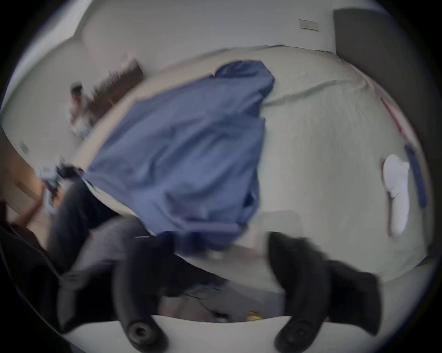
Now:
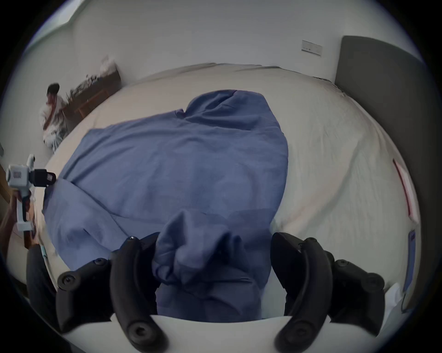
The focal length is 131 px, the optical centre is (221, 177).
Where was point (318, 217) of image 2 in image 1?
[293, 98]
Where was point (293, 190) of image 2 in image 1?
[277, 91]
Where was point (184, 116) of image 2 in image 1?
[214, 76]
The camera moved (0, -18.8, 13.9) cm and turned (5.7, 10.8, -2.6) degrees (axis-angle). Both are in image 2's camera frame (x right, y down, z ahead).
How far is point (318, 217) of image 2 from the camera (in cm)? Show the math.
In image 1: (293, 98)
Lens distortion: too large to triangulate
Depth by eye ≈ 12.6 cm
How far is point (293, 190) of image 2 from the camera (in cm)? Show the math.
In image 1: (277, 91)
Lens distortion: too large to triangulate
Depth by eye ≈ 14.9 cm
